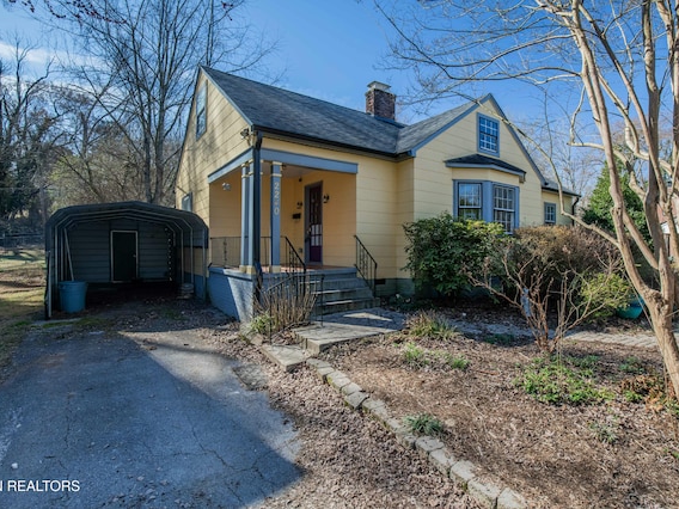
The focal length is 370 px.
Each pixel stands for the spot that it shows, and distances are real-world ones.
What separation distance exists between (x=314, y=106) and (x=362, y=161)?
3.40 m

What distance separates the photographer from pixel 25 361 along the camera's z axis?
573cm

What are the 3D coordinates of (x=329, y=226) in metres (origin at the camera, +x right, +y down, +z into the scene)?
(-0.25, -0.75, 9.94)

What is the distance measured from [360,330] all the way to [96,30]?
15.8m

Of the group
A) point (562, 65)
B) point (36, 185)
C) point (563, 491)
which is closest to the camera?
point (563, 491)

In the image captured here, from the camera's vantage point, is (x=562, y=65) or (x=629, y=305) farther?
(x=629, y=305)

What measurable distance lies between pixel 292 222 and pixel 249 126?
442 centimetres

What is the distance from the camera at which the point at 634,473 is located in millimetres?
2402

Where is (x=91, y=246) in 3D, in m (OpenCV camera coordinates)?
(-8.50, -0.27, 13.15)

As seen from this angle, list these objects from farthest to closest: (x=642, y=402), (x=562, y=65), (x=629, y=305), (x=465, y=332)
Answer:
(x=629, y=305)
(x=465, y=332)
(x=562, y=65)
(x=642, y=402)

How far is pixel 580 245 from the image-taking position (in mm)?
7419

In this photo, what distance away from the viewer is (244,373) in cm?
507

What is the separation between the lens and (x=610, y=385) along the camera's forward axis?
3.68 meters

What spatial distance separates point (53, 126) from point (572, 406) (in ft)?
82.6

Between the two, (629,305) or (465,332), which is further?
(629,305)

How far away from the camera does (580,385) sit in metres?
3.63

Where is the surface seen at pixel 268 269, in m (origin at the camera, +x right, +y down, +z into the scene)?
(-1.51, 0.32, 8.00)

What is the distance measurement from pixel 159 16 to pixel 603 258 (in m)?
17.6

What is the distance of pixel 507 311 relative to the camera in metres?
7.85

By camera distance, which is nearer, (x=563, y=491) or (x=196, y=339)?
(x=563, y=491)

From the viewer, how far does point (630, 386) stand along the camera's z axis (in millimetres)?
3550

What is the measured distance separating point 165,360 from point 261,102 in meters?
6.53

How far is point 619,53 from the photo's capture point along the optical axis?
3.77 metres
